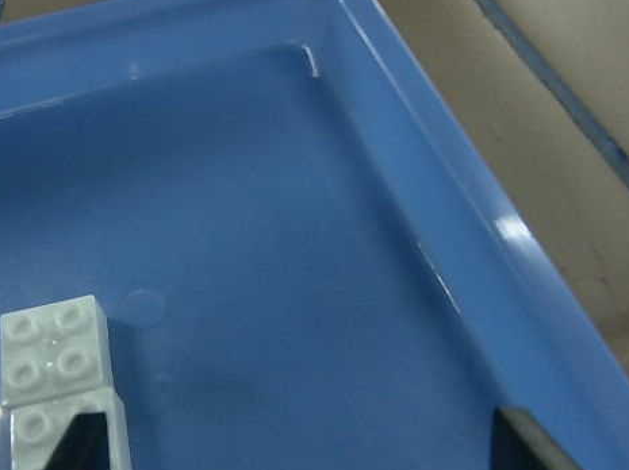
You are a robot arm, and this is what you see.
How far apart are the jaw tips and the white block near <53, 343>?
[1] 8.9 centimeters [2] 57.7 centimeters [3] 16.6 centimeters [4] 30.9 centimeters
1
